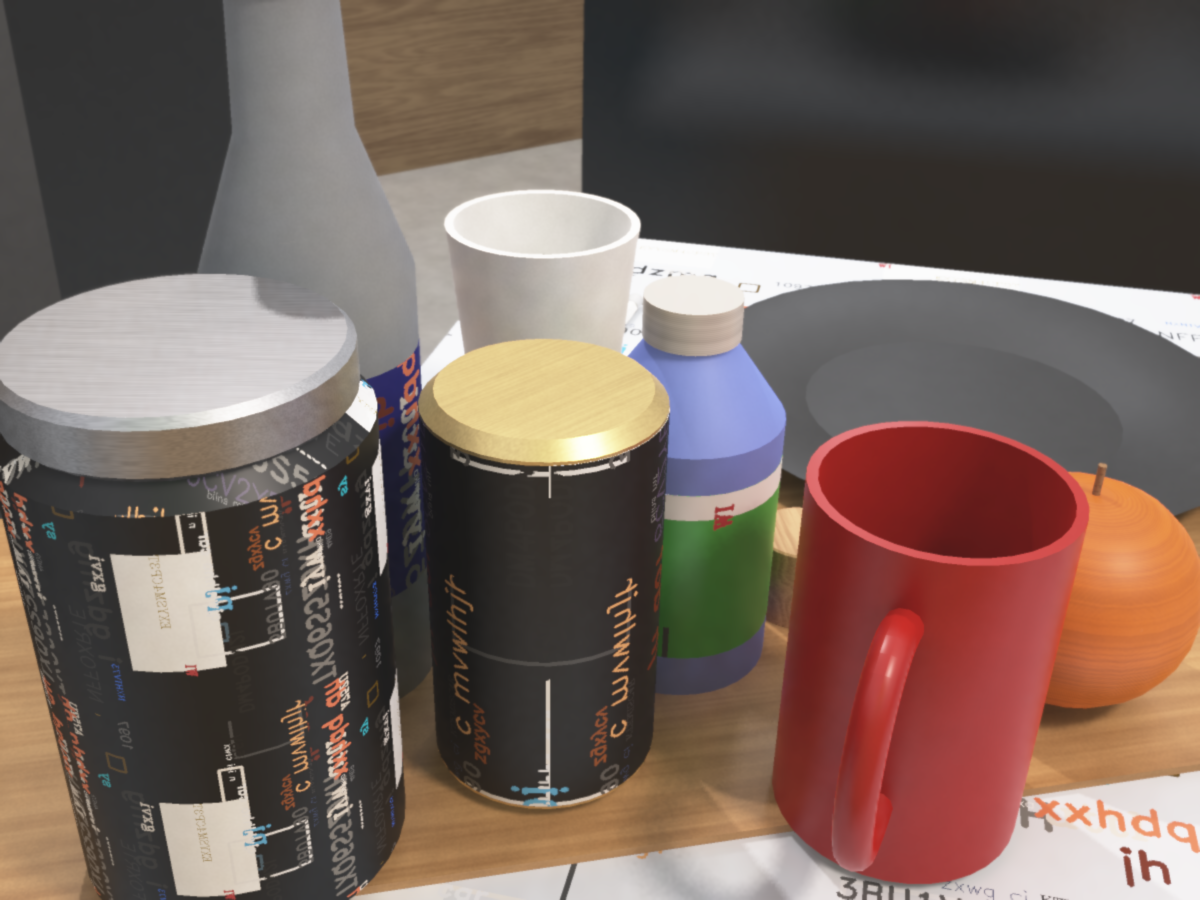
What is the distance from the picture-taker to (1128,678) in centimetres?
39.2

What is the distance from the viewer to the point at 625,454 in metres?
0.326

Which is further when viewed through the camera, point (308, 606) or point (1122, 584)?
point (1122, 584)

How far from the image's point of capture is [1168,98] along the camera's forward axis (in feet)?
2.794

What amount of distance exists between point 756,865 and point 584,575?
0.331 ft

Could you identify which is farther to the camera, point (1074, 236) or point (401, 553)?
point (1074, 236)

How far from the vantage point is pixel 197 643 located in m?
0.284

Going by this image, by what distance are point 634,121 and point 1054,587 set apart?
67.9cm

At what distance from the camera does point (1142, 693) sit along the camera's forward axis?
0.406 meters

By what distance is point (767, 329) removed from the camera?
2.110 ft

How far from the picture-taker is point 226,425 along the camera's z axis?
26.7 cm

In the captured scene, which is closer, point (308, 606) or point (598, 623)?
point (308, 606)

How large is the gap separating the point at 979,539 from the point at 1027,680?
0.055m

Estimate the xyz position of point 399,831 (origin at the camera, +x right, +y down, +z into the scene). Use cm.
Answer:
(-5.5, 10.4, 36.2)

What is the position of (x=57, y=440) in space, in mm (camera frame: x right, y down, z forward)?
(-109, -2, 266)

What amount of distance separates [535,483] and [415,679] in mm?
129

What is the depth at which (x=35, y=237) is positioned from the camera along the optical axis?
88.7 cm
